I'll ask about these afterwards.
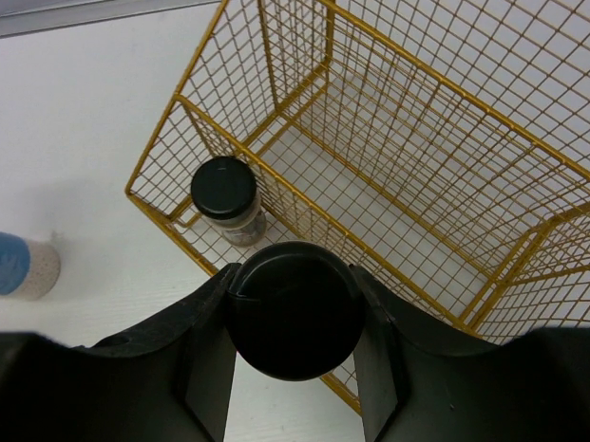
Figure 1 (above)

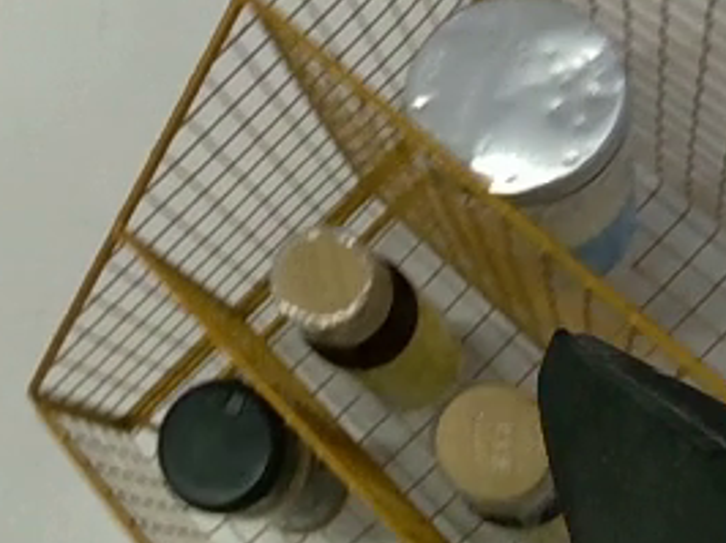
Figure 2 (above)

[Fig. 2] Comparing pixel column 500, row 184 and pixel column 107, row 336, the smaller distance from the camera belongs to pixel column 500, row 184.
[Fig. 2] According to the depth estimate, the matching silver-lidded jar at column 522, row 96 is 28 cm from the camera.
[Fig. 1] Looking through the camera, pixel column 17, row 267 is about 32 cm away.
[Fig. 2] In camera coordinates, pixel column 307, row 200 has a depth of 50 cm.
